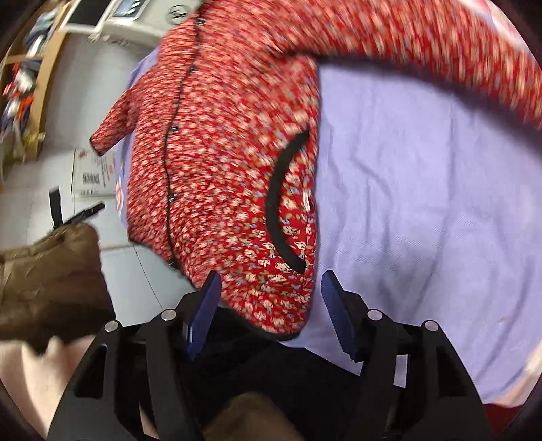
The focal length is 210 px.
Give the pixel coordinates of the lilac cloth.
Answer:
(423,204)

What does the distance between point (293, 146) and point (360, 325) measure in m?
0.17

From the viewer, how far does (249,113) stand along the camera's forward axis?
22.1 centimetres

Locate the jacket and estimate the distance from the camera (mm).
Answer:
(220, 153), 250 mm

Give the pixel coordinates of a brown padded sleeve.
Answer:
(47, 282)

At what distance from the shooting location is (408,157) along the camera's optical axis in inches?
5.86

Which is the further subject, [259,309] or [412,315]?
[259,309]

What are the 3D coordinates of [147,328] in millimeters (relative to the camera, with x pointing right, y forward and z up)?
(-46, 60, -39)

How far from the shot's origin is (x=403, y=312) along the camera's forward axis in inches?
5.84

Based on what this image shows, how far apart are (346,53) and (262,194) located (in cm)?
18.2

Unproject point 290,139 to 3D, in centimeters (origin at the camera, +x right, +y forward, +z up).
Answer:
(2.0, 19.6, 8.6)

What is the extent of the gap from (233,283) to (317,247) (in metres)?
0.12

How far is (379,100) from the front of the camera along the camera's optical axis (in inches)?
6.20

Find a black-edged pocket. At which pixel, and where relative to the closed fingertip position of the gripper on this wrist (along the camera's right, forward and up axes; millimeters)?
(288, 204), offset (17, 72, 56)

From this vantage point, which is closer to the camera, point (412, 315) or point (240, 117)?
point (412, 315)

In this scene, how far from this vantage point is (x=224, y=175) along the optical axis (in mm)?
249

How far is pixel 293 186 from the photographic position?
0.20 m

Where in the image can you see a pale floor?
[85, 102]

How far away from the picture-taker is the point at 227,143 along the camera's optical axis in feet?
0.80

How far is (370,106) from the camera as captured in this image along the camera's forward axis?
164 millimetres

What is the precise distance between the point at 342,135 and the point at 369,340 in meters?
0.18

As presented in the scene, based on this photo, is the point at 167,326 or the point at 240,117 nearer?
the point at 167,326
